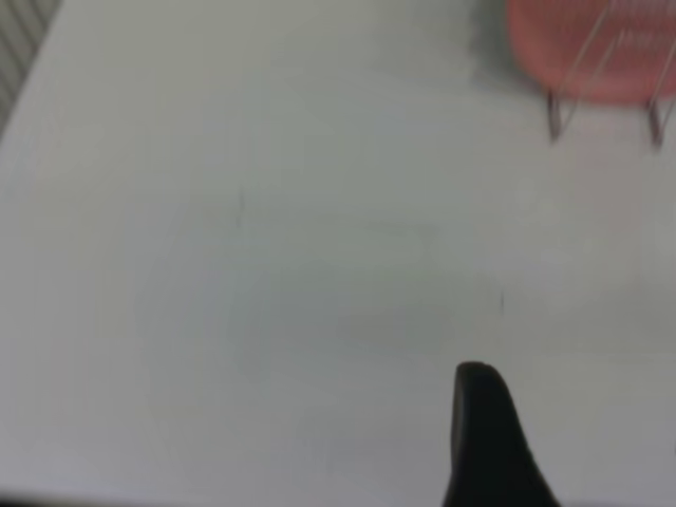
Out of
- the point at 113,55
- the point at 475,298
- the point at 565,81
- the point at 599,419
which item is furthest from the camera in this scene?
the point at 113,55

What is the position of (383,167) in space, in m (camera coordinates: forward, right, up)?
(0.533, 0.032, 0.077)

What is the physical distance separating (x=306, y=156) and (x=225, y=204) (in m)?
0.079

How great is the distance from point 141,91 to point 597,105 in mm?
395

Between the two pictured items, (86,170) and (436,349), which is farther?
(86,170)

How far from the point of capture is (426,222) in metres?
0.506

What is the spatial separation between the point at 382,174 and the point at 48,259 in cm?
26.9

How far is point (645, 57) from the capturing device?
53.1 cm

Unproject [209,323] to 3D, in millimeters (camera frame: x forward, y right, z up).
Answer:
(470, -98, -46)

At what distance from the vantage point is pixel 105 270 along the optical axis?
0.492 meters

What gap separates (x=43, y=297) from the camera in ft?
1.585

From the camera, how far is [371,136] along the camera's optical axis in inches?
21.60

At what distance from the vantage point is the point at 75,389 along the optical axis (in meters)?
0.449

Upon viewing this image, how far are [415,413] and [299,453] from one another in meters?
0.081

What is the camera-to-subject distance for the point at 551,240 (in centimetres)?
49.4

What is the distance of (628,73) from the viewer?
1.748ft

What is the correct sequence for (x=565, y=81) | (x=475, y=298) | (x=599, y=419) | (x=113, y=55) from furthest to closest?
(x=113, y=55)
(x=565, y=81)
(x=475, y=298)
(x=599, y=419)

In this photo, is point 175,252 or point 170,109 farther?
point 170,109

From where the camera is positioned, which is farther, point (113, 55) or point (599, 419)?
point (113, 55)

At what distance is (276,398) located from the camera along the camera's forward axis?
44.1 cm

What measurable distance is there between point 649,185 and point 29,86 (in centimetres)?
53.6

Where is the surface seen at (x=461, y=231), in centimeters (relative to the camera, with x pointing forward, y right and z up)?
(50.1, 9.0, 2.3)

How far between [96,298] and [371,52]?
0.323m
